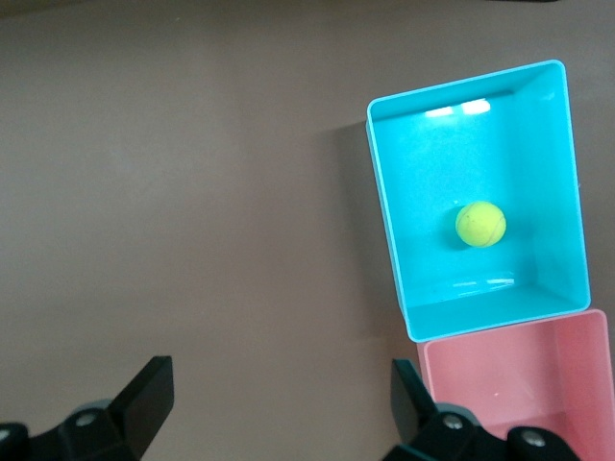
Q: Determine whether the yellow-green tennis ball is within 0.3 m of the end-effector fingertips.
A: No
